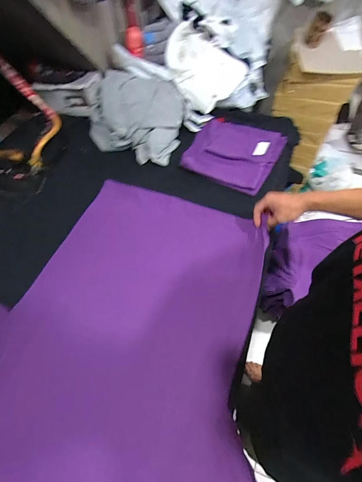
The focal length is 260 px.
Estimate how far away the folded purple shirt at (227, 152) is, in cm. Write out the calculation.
Endpoints: (196, 135), (272, 168)
Actual size ≈ 28.3 cm
Apparent size = √((272 - 196)² + (168 - 135)²) = 83 px
Distance = focal length · actual size / apparent size = 260 · 28.3 / 83 = 88.7 cm
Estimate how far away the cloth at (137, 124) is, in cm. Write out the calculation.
Endpoints: (90, 109), (180, 127)
Actual size ≈ 32.1 cm
Apparent size = √((180 - 90)² + (127 - 109)²) = 92 px
Distance = focal length · actual size / apparent size = 260 · 32.1 / 92 = 90.7 cm
